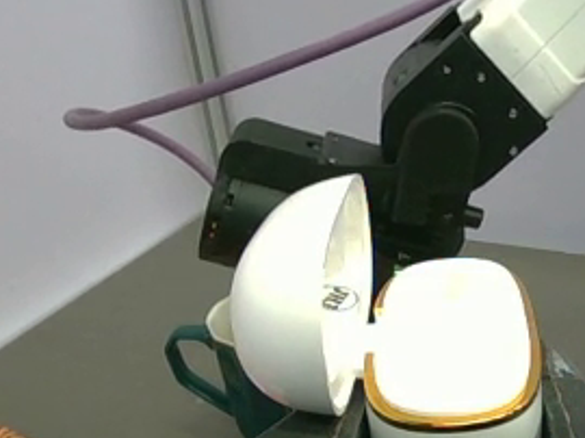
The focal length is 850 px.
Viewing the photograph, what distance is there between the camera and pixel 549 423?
0.105 metres

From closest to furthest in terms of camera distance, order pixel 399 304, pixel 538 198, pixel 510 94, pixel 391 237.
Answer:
pixel 399 304 → pixel 510 94 → pixel 391 237 → pixel 538 198

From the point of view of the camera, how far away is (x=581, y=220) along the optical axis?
850 millimetres

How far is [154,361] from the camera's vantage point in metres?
0.751

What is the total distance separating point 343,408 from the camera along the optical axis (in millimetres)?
111

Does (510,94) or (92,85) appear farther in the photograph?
(92,85)

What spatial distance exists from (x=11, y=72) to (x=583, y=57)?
619mm

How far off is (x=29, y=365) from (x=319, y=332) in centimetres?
71.3

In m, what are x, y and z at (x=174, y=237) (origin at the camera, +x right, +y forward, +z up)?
(-0.127, 0.978, -0.021)

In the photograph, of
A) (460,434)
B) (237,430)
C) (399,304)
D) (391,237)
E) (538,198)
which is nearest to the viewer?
(460,434)

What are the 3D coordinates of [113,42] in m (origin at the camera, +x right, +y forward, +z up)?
(-0.180, 0.931, 0.181)

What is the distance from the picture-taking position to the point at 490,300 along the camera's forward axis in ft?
0.417

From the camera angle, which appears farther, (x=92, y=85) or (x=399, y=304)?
(x=92, y=85)

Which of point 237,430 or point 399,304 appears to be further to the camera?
point 237,430

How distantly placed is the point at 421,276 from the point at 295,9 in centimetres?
84.4

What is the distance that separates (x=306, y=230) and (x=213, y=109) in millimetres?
939

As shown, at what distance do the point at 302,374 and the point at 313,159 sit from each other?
0.282 metres

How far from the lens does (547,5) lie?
34.2 cm

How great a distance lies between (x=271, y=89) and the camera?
3.323 ft

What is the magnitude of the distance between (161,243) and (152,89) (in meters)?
0.170

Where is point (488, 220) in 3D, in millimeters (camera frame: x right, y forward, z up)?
(215, 915, -1)

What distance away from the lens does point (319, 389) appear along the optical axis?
0.364 ft

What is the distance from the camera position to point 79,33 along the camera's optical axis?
2.928 ft
